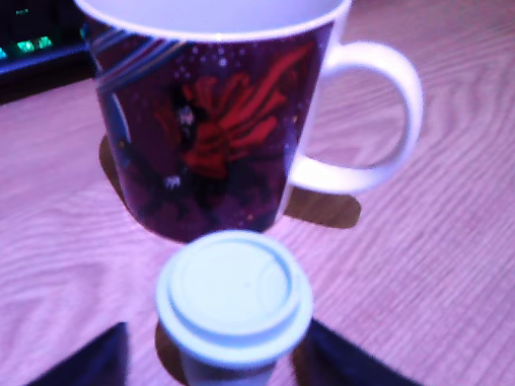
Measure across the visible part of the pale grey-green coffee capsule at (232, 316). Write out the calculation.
Real size ≈ 3.5 cm
Endpoints: (173, 347), (307, 278)
Size in the image = sqrt((307 - 173)^2 + (347 - 278)^2) = 151 px
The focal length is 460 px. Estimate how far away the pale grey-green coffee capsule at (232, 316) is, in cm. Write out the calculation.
Depth = focal length * real size / size in the image = 460 * 3.5 / 151 = 10.7 cm
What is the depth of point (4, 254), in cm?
16.7
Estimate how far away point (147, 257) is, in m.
0.166
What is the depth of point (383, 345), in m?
0.141
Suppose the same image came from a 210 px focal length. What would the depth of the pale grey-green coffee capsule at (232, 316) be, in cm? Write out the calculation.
Depth = focal length * real size / size in the image = 210 * 3.5 / 151 = 4.9 cm
